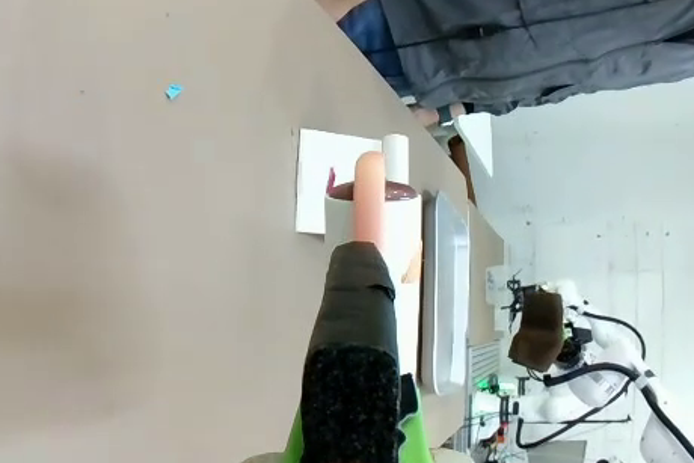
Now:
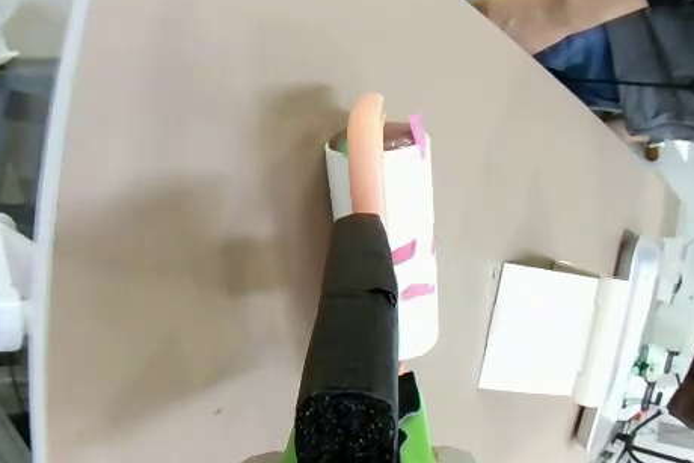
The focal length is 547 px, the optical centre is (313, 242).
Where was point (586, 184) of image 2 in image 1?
[378, 119]
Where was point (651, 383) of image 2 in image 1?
[504, 397]
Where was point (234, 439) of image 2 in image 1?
[103, 140]
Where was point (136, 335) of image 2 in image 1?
[49, 20]
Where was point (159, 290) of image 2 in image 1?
[66, 0]
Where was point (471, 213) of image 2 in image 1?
[272, 75]
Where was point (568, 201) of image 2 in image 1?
[361, 122]
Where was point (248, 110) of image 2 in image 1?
out of view
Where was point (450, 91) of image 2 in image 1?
out of view
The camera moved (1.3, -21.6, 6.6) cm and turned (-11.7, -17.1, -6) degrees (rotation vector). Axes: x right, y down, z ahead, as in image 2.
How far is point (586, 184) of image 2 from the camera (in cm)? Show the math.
Match in image 1: (378, 119)
Lens distortion: too large to triangulate
Estimated depth: about 54.2 cm
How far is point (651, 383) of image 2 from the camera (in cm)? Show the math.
Match in image 1: (504, 397)
Lens distortion: too large to triangulate
Estimated depth: about 198.1 cm
